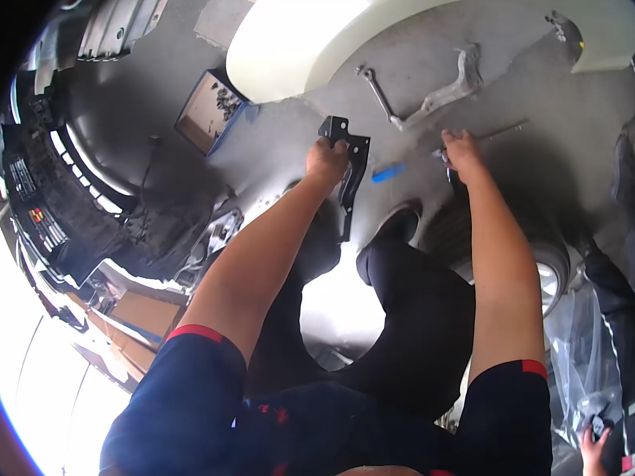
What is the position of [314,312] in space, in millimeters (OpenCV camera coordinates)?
(-19, 392, 1247)

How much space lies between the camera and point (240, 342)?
0.779 feet

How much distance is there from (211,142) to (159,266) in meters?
0.40

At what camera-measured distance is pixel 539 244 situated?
0.46 m

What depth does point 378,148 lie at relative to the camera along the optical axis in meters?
0.61

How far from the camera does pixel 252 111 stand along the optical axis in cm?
59.9

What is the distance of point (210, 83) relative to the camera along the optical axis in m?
0.56

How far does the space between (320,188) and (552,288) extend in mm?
791

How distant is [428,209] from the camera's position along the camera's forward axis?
68.5 centimetres

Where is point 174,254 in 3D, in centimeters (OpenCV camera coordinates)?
(-43.3, 4.7, 63.8)

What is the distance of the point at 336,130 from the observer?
17.67 inches

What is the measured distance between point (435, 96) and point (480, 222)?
1.211 feet

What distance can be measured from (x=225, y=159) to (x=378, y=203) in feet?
1.65

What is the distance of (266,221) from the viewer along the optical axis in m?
0.31

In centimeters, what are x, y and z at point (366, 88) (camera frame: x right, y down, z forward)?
(11.1, -37.7, 51.9)

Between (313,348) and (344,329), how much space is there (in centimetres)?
21.9

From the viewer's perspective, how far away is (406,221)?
0.68 meters

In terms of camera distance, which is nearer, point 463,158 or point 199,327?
point 199,327

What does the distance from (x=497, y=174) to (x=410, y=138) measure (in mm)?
290
